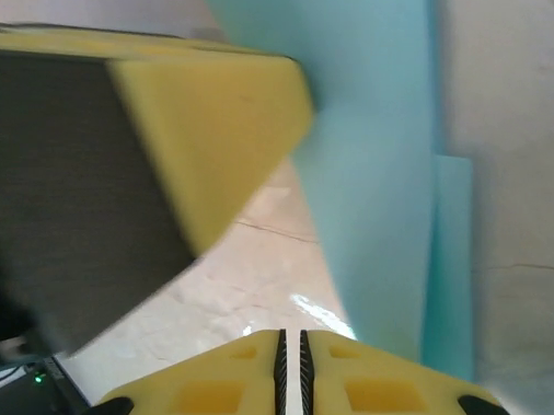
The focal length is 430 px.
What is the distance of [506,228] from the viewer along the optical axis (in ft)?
0.245

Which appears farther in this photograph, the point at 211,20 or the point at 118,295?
the point at 211,20

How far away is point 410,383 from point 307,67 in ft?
0.215

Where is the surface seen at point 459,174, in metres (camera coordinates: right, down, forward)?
(0.033, -0.006, 0.078)

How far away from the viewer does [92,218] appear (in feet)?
0.226

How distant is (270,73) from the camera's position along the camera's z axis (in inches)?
3.17

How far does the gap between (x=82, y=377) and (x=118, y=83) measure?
1.220 feet

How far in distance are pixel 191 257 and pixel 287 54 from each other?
5.1 cm

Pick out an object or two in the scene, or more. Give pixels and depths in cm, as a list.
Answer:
- paper (368, 133): 8.8 cm

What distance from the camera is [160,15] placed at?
126 millimetres

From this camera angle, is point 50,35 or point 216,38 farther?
point 216,38

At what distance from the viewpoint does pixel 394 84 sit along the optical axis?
0.264ft

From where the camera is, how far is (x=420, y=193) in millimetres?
84

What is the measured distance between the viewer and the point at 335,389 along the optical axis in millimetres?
65

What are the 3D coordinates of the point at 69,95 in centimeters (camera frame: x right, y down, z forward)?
(-2.9, -1.6, 6.0)

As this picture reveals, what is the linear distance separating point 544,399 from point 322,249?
0.180 ft

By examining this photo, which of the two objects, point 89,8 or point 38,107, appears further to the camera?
point 89,8

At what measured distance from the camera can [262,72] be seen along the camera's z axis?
79 mm
